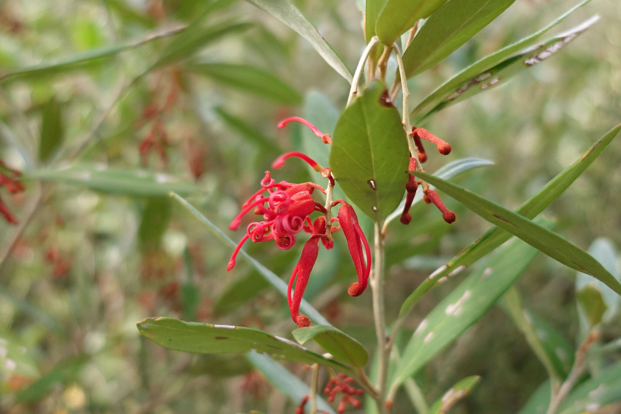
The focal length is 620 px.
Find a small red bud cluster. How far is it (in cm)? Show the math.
Position in the image: (415, 183)
Edges: (408, 223), (424, 129)
Size in the image = sqrt((424 - 408)^2 + (223 - 129)^2) = 95 px
True size ≈ 1.8 cm
Distance from the camera = focal length * true size / size in the image = 620 * 1.8 / 95 = 11.7 cm
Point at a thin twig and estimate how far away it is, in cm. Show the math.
Position in the image: (360, 69)
Edges: (347, 105), (374, 36)
Size in the image = sqrt((374 - 347)^2 + (105 - 36)^2) = 74 px
True size ≈ 1.4 cm
Distance from the camera = focal length * true size / size in the image = 620 * 1.4 / 74 = 11.7 cm
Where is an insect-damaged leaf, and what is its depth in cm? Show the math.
Position in the image: (227, 340)
Edges: (136, 325), (350, 370)
Size in the image = sqrt((350 - 136)^2 + (370 - 325)^2) = 219 px
True size ≈ 4.4 cm
Distance from the camera = focal length * true size / size in the image = 620 * 4.4 / 219 = 12.5 cm
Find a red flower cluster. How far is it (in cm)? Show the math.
Position in the image: (296, 220)
Edges: (279, 125), (352, 295)
Size in the image = sqrt((352 - 279)^2 + (295 - 125)^2) = 185 px
True size ≈ 3.5 cm
Distance from the camera = focal length * true size / size in the image = 620 * 3.5 / 185 = 11.7 cm
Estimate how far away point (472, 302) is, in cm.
15.4
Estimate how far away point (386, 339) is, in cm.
14.8
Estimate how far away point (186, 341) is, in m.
0.123
